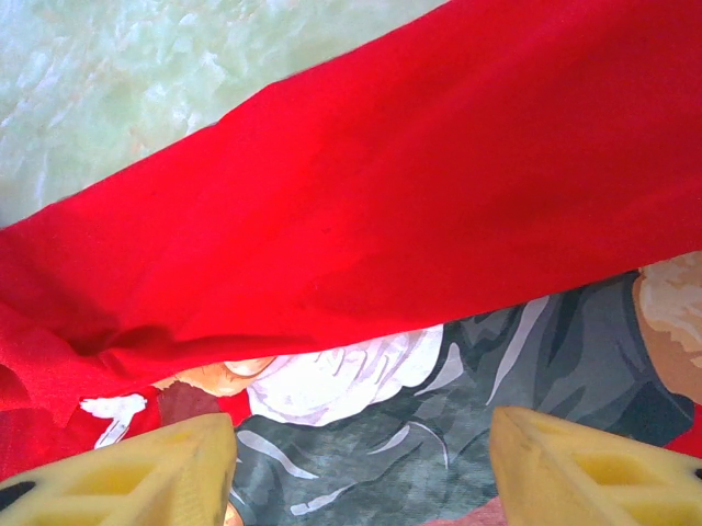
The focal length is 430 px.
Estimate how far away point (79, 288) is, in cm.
25.7
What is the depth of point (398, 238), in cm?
16.9
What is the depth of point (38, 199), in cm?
29.8
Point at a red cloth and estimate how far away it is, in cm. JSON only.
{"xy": [498, 156], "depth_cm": 15.4}
